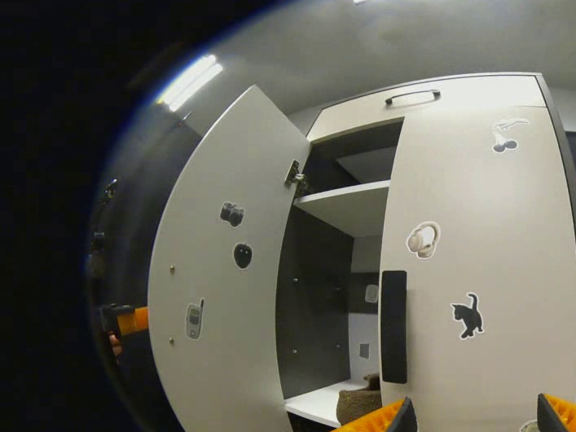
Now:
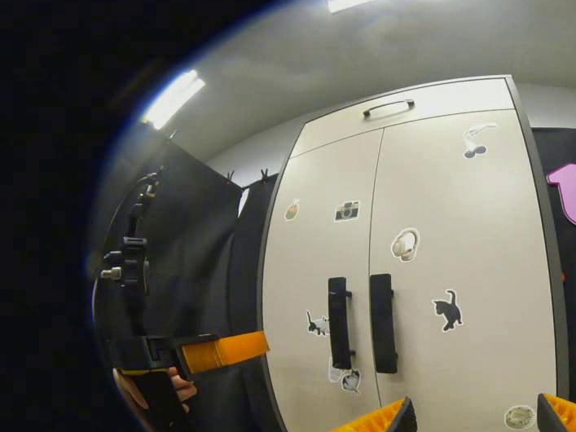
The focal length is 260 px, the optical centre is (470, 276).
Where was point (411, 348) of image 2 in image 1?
[425, 355]
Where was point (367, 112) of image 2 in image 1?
[389, 100]
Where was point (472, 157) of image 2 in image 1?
[502, 152]
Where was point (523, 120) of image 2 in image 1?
[555, 117]
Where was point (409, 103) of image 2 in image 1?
[435, 94]
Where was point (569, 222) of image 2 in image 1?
out of view
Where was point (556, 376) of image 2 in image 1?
out of view
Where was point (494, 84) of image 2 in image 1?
[524, 80]
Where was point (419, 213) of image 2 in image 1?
[441, 206]
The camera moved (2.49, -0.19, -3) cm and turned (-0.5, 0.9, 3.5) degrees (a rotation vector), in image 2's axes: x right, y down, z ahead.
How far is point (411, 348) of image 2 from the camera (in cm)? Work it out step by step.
In image 1: (425, 355)
Lens distortion: too large to triangulate
Depth by eye ≈ 34.3 cm
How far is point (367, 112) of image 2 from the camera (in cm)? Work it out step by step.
In image 1: (389, 100)
Lens distortion: too large to triangulate
Depth by eye ≈ 43.5 cm
